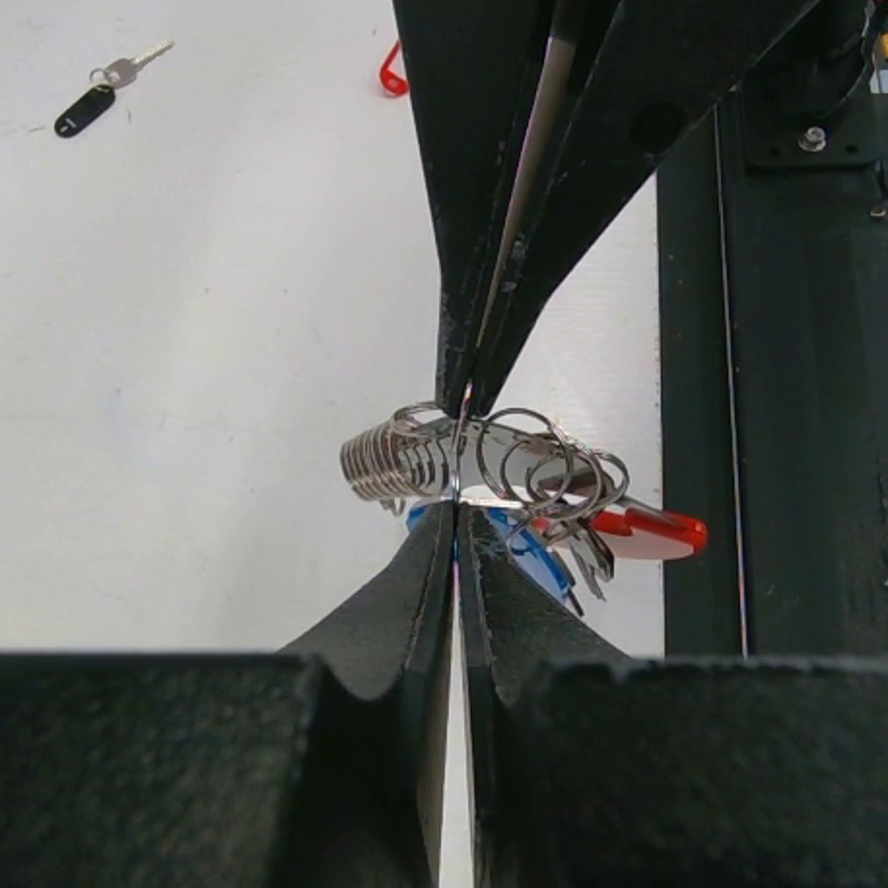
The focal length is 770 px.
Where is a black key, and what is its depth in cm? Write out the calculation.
Position in the image: (72, 121)
Endpoints: (57, 135), (111, 88)
Size in pixels = √((111 - 57)² + (135 - 88)²) = 72 px
Actual size ≈ 4.9 cm
Distance from the camera = focal length × actual size / size in pixels = 770 × 4.9 / 72 = 52.4 cm
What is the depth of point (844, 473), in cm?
35.6
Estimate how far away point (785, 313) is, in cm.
39.1
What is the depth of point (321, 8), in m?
0.522
